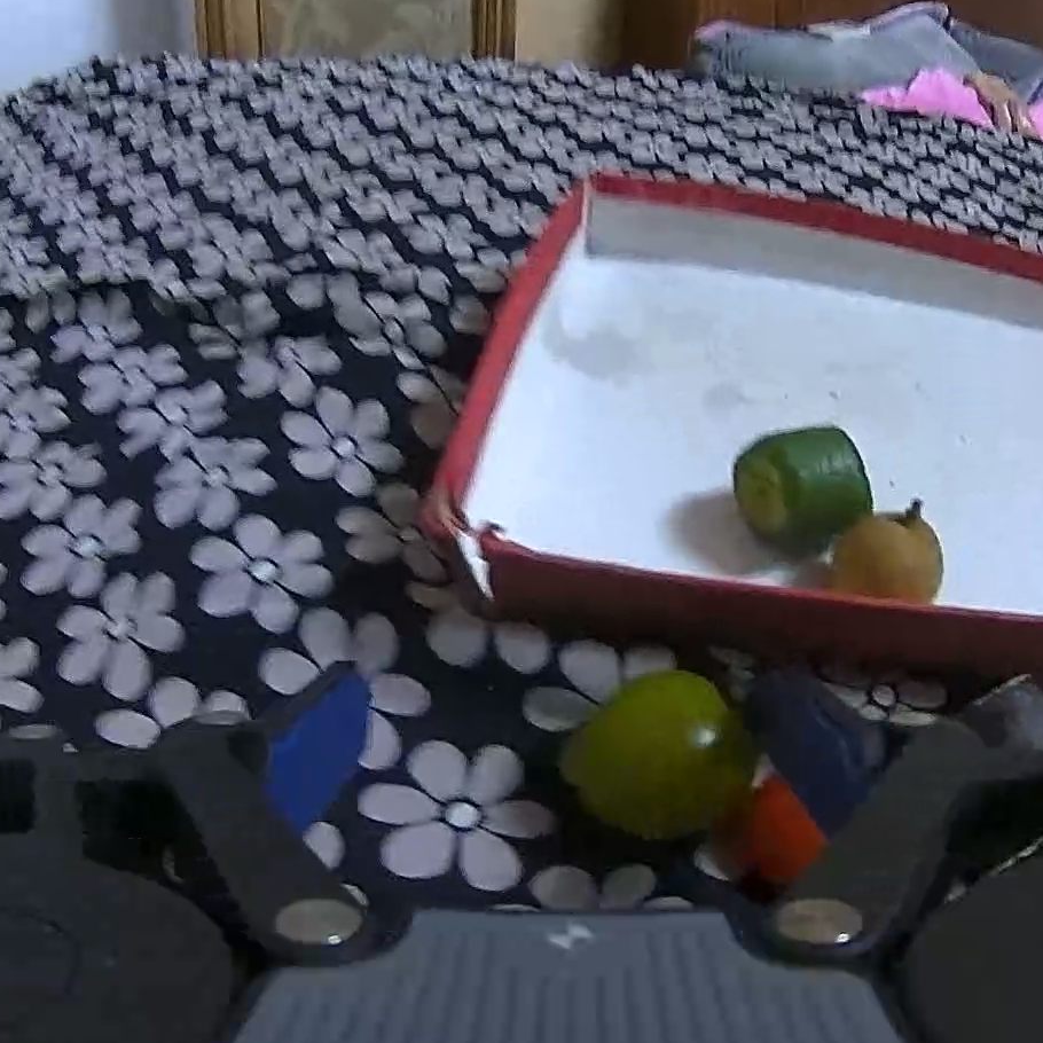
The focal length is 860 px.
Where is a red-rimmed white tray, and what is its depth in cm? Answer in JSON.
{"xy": [668, 326], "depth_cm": 29.4}
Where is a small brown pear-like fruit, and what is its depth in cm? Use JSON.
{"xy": [885, 553], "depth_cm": 19.0}
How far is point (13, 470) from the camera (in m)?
0.225
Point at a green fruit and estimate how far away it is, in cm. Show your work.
Location: (663, 760)
Edge pixels: (593, 816), (728, 706)
Span in pixels = sqrt((728 - 593)^2 + (816 - 706)^2) = 174 px
Real span ≈ 3.3 cm
Distance from the camera = focal length * real span / span in pixels = 860 * 3.3 / 174 = 16.3 cm
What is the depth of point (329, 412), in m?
0.248
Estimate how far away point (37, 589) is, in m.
0.193
